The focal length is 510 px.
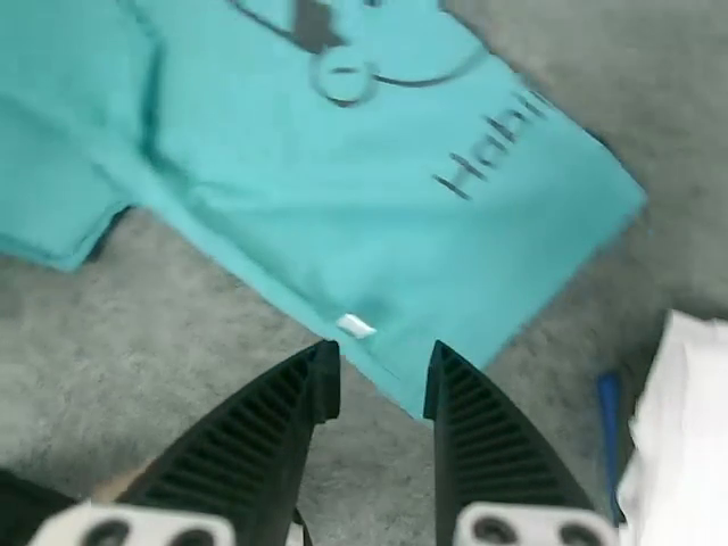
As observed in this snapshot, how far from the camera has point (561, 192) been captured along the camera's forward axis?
0.24m

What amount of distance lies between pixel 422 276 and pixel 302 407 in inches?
5.84

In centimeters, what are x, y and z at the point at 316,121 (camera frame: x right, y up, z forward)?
(-2.6, 6.8, 22.9)

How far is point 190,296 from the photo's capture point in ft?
0.80

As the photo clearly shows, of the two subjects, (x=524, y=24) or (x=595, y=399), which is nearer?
(x=524, y=24)

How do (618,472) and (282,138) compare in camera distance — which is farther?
(618,472)

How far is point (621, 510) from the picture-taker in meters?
0.25

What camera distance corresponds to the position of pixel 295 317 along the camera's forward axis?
249 millimetres

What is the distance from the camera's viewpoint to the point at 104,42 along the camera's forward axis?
0.22m

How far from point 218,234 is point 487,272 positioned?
5.09 inches

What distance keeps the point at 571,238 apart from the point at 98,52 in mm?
228

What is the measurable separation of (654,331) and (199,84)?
0.25m

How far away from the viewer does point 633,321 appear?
264 mm

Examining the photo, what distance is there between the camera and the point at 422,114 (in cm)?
23.2

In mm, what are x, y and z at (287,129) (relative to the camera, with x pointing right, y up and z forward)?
(-39, 64, 229)

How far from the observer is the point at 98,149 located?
0.23 meters

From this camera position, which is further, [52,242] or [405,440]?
[405,440]
